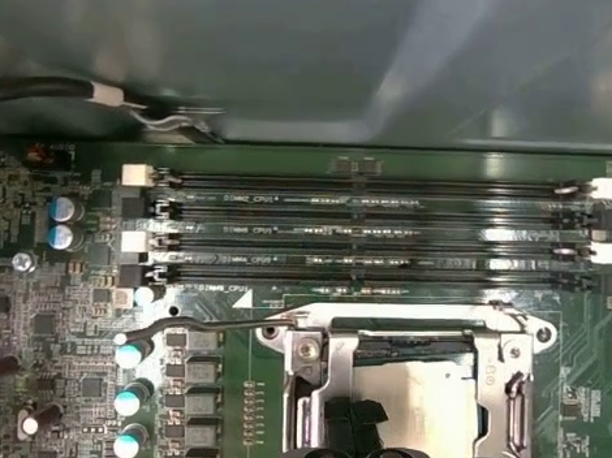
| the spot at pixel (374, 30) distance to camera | 9.2 centimeters. |
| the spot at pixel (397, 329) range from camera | 17.4 centimeters. |
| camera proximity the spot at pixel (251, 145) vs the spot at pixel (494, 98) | The spot at pixel (494, 98). |
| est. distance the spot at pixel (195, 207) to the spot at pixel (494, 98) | 9.9 centimeters. |
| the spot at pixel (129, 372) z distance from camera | 17.3 centimeters. |
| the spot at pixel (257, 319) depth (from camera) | 17.5 centimeters. |
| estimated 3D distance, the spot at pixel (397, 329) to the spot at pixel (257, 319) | 4.7 centimeters. |
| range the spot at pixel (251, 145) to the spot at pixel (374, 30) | 9.0 centimeters. |
